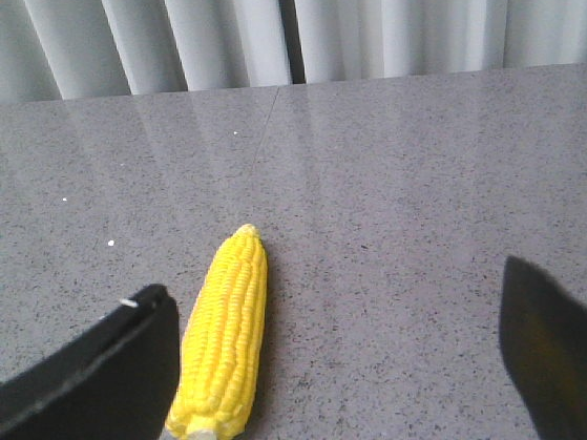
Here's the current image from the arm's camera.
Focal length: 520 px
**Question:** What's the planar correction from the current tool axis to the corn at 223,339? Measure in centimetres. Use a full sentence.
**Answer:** The alignment correction needed for the corn at 223,339 in the gripper's own frame is 7.0 cm left and 13.1 cm down.

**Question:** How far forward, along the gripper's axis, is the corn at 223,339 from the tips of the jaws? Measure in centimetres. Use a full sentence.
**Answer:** Along the gripper's pointing direction, the corn at 223,339 lies ahead of the fingertips by 16.0 cm.

